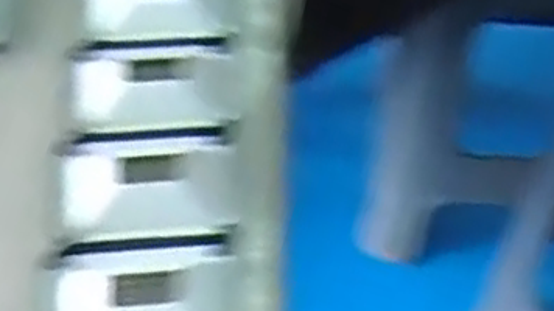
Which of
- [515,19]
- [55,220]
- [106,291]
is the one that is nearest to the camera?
[106,291]

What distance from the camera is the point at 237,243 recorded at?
0.468m

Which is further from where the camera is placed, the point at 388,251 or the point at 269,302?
the point at 388,251

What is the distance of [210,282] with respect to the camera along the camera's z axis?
0.434 meters

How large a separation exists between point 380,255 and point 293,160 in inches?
7.34

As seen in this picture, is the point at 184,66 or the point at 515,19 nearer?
the point at 184,66

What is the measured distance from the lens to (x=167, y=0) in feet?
1.857

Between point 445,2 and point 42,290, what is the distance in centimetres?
114.6

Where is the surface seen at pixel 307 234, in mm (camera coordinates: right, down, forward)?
(43, 112, 1441)

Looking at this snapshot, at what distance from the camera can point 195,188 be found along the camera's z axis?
1.539 ft

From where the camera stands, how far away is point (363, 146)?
142.6 cm

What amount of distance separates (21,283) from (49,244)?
0.026 metres

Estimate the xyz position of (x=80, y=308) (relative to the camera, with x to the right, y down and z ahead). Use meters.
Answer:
(-0.081, 0.063, 0.422)

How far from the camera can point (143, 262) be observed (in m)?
0.444

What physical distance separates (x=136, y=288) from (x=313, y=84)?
3.274ft

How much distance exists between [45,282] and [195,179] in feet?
0.270

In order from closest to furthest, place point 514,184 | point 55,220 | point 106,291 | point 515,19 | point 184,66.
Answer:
point 106,291, point 55,220, point 184,66, point 514,184, point 515,19

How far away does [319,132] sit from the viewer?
4.644ft

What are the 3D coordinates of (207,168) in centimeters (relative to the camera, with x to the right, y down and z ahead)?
(-3.2, 0.6, 48.3)

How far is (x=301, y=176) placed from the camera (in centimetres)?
142.2

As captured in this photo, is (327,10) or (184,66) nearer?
(184,66)

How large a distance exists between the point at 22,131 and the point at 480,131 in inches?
51.11

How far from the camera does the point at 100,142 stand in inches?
19.58
